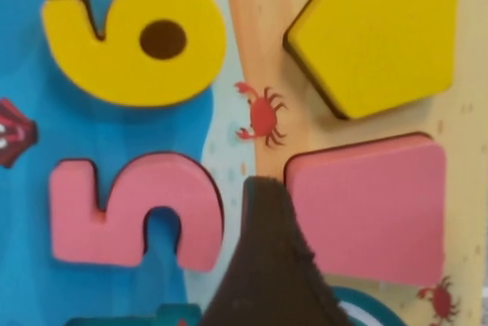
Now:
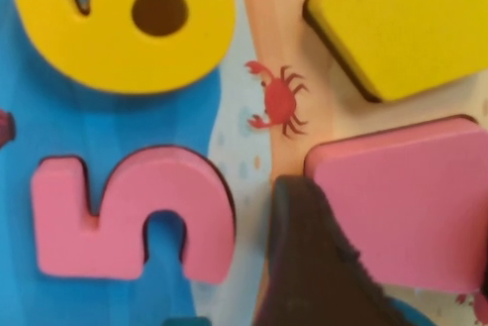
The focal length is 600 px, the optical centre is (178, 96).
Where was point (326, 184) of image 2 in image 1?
[301, 190]
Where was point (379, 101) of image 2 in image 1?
[347, 119]
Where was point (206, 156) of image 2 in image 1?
[199, 162]
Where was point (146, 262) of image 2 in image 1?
[145, 252]
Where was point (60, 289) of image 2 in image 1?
[71, 276]
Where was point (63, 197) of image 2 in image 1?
[77, 193]
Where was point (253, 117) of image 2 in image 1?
[241, 129]
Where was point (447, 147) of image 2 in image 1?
[403, 159]
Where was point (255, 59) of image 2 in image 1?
[243, 81]
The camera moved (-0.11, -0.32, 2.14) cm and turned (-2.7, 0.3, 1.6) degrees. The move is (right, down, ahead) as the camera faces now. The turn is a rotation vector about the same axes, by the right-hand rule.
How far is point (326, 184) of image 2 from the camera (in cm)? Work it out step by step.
Same point in image 1: (301, 190)
Lens distortion: small
With the camera's turn undone = (301, 190) rotated by (2.7, -0.3, -1.6) degrees = (299, 158)
Parallax in x = 299 - 326 = -27 px
Pixels from centre = 299 - 178 = 121 px
Depth = (focal length * move right - pixels from centre * move ahead) / parallax = (600 * (-0.11) - 121 * 2.14) / (-27) = (-66 - 258.94) / (-27) = -324.94 / (-27) = 12.0 cm
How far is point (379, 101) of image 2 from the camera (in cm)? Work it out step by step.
Same point in image 1: (347, 119)
Lens distortion: small
With the camera's turn undone = (347, 119) rotated by (2.7, -0.3, -1.6) degrees = (344, 86)
Parallax in x = 344 - 379 = -35 px
Pixels from centre = 344 - 178 = 166 px
Depth = (focal length * move right - pixels from centre * move ahead) / parallax = (600 * (-0.11) - 166 * 2.14) / (-35) = (-66 - 355.24) / (-35) = -421.24 / (-35) = 12.0 cm
